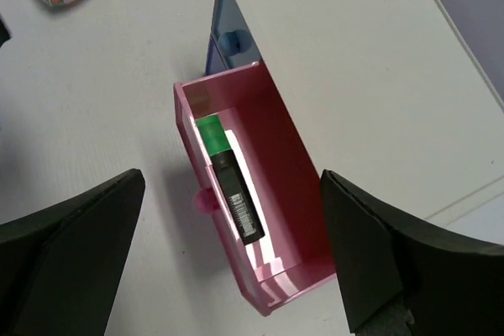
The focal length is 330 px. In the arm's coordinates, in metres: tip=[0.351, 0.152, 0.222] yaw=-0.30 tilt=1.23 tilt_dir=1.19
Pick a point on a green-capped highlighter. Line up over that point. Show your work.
Green-capped highlighter: pixel (230, 179)
Going straight down, the gripper lands at: (216, 196)
Gap right in the image ≈ 0.018 m
Gap up in the image ≈ 0.022 m
Image right, in the arm's axes = (cos(yaw), sin(yaw)) = (cos(-0.30), sin(-0.30)) = (0.955, -0.296)
Image up, in the arm's axes = (-sin(yaw), cos(yaw)) = (0.296, 0.955)
Move = gap right × image right + gap up × image up = 0.018 × (0.955, -0.296) + 0.022 × (0.296, 0.955) = (0.024, 0.016) m
New position = tip + move = (0.351, 0.152) + (0.024, 0.016) = (0.375, 0.168) m
Length of the move = √(0.024² + 0.016²) = 0.029 m
Already lined up (within 0.02 m)? 0.029 ≥ 0.02, so no
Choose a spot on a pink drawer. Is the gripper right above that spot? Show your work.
Pink drawer: pixel (291, 213)
Going straight down, the gripper lands at: (216, 196)
Gap right in the image ≈ 0.071 m
Gap up in the image ≈ -0.001 m
Image right, in the arm's axes = (cos(yaw), sin(yaw)) = (cos(-0.30), sin(-0.30)) = (0.955, -0.296)
Image up, in the arm's axes = (-sin(yaw), cos(yaw)) = (0.296, 0.955)
Move = gap right × image right + gap up × image up = 0.071 × (0.955, -0.296) + (-0.001) × (0.296, 0.955) = (0.068, -0.022) m
New position = tip + move = (0.351, 0.152) + (0.068, -0.022) = (0.419, 0.130) m
Length of the move = √(0.068² + (-0.022)²) = 0.071 m
Lined up (within 0.02 m)? 0.071 ≥ 0.02, so no
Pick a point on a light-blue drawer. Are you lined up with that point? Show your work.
Light-blue drawer: pixel (224, 39)
Going straight down, the gripper lands at: (216, 196)
Gap right in the image ≈ 0.006 m
Gap up in the image ≈ 0.131 m
Image right, in the arm's axes = (cos(yaw), sin(yaw)) = (cos(-0.30), sin(-0.30)) = (0.955, -0.296)
Image up, in the arm's axes = (-sin(yaw), cos(yaw)) = (0.296, 0.955)
Move = gap right × image right + gap up × image up = 0.006 × (0.955, -0.296) + 0.131 × (0.296, 0.955) = (0.045, 0.123) m
New position = tip + move = (0.351, 0.152) + (0.045, 0.123) = (0.396, 0.275) m
Length of the move = √(0.045² + 0.123²) = 0.131 m
Lined up (within 0.02 m)? 0.131 ≥ 0.02, so no
